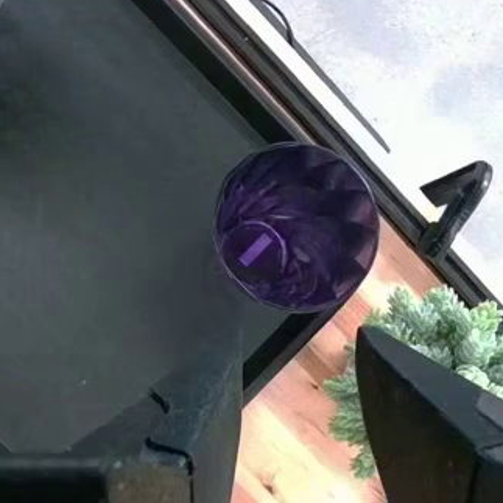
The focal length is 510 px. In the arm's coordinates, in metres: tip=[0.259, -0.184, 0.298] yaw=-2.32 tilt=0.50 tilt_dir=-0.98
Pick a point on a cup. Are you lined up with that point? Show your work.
Cup: at (298, 229)
Spot straight below the gripper: (223, 331)
Offset right in the picture ≈ 0.055 m
Offset up in the picture ≈ 0.079 m
Picture right, in the arm's axes = (cos(yaw), sin(yaw)) = (cos(-2.32), sin(-2.32)) = (-0.681, -0.732)
Picture up, in the arm's axes = (-sin(yaw), cos(yaw)) = (0.732, -0.681)
Move = offset right * picture right + offset up * picture up = 0.055 * (-0.681, -0.732) + 0.079 * (0.732, -0.681) = (0.020, -0.094) m
New position = tip + move = (0.259, -0.184) + (0.020, -0.094) = (0.279, -0.278) m
Length of the move = sqrt(0.020^2 + (-0.094)^2) = 0.096 m
Lined up (within 0.02 m)? 0.096 >= 0.02, so no
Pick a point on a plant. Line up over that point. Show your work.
Plant: at (463, 341)
Spot straight below the gripper: (223, 331)
Offset right in the picture ≈ 0.146 m
Offset up in the picture ≈ -0.005 m
Picture right, in the arm's axes = (cos(yaw), sin(yaw)) = (cos(-2.32), sin(-2.32)) = (-0.681, -0.732)
Picture up, in the arm's axes = (-sin(yaw), cos(yaw)) = (0.732, -0.681)
Move = offset right * picture right + offset up * picture up = 0.146 * (-0.681, -0.732) + (-0.005) * (0.732, -0.681) = (-0.103, -0.103) m
New position = tip + move = (0.259, -0.184) + (-0.103, -0.103) = (0.156, -0.287) m
Length of the move = sqrt((-0.103)^2 + (-0.103)^2) = 0.146 m
Lined up to begin with (within 0.02 m)? 0.146 >= 0.02, so no
